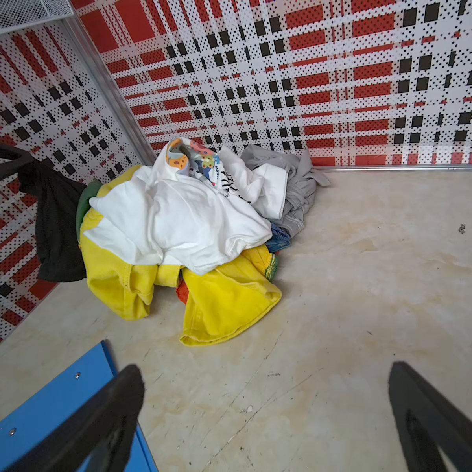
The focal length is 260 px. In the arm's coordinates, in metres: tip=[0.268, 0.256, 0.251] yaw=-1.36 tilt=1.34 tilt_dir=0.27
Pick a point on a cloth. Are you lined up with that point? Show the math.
Cloth: at (58, 228)
Spot straight below the gripper: below the picture
Error right in the picture ≈ -0.323 m
Error up in the picture ≈ 0.254 m
Picture right, in the arm's axes = (cos(yaw), sin(yaw)) = (cos(-1.36), sin(-1.36)) = (0.209, -0.978)
Picture up, in the arm's axes = (-sin(yaw), cos(yaw)) = (0.978, 0.209)
Move = error right * picture right + error up * picture up = -0.323 * (0.209, -0.978) + 0.254 * (0.978, 0.209) = (0.181, 0.369) m
Goal = tip + move = (0.268, 0.256) + (0.181, 0.369) = (0.449, 0.625) m
Length of the move = sqrt(0.181^2 + 0.369^2) = 0.411 m
Lined up (within 0.02 m)? 0.411 >= 0.02, so no
